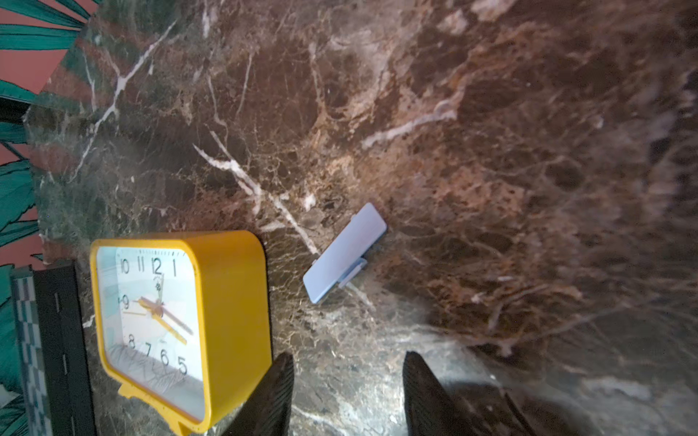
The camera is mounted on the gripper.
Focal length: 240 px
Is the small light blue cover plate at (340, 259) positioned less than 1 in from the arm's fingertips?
nope
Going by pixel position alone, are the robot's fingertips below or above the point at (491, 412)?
The robot's fingertips appear above the point at (491, 412) in the image.
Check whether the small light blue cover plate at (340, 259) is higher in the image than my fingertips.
Yep.
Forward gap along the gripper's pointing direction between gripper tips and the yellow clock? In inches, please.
It's 2.2 in.
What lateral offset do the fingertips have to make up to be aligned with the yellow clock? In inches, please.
4.0 in left.
